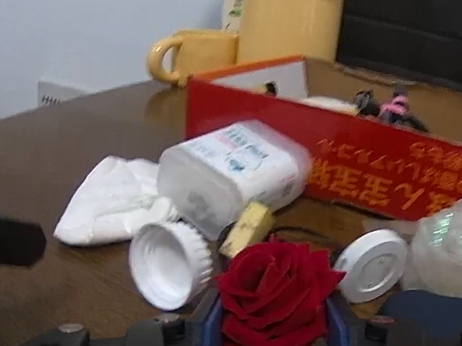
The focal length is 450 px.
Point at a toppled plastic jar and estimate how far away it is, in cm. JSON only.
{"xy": [233, 177], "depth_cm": 24.9}
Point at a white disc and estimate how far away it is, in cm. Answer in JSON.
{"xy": [373, 257], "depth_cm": 20.8}
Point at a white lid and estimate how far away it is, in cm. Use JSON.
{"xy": [170, 263], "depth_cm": 20.5}
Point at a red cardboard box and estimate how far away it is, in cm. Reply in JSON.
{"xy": [424, 177], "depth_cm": 27.8}
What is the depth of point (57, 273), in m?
0.212
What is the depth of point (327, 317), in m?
0.123
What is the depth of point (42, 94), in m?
1.237
